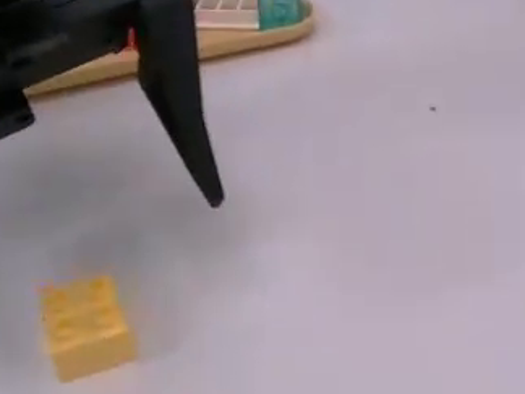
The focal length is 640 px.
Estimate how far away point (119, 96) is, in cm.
42.7
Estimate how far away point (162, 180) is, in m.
0.354
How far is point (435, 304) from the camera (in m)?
0.276
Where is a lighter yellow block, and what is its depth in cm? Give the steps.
Pixel: (89, 339)
Edges: (70, 285), (99, 370)
Size in the image = √((99 − 70)² + (370 − 285)²) = 90 px
Physical size ≈ 3.7 cm
Depth = focal length × physical size / size in the image = 640 × 3.7 / 90 = 26.3 cm
